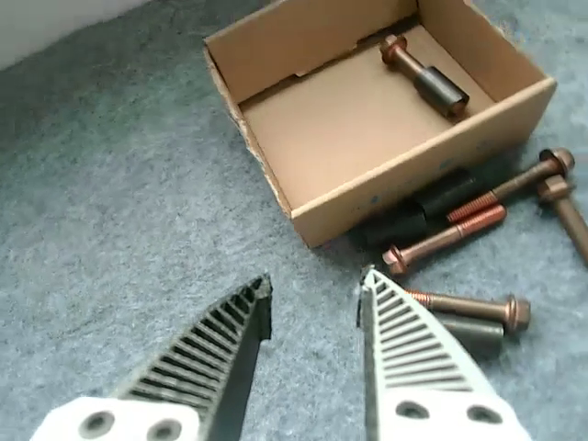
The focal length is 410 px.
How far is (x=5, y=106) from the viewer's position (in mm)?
389

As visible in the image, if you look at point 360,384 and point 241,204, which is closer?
point 360,384

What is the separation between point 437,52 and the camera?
29.1 centimetres

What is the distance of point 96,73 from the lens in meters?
0.376

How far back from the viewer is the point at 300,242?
0.259m

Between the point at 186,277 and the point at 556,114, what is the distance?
251 mm

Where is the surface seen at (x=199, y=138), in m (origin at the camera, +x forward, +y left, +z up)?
(0.315, 0.071, 0.062)

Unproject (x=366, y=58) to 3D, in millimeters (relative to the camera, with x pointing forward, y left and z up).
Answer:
(305, -53, 118)

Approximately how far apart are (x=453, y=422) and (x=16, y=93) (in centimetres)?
46.0

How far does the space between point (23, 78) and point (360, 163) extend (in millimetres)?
345

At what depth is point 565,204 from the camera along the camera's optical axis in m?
0.219

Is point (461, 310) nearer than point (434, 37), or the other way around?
point (461, 310)

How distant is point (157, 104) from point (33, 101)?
13.5 centimetres

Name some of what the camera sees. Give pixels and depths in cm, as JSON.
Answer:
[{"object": "cardboard box", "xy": [423, 165], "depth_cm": 22.1}]

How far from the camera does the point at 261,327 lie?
122 millimetres

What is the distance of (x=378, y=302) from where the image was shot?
0.112 meters

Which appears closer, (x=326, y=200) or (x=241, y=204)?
(x=326, y=200)

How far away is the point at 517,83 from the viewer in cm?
23.4
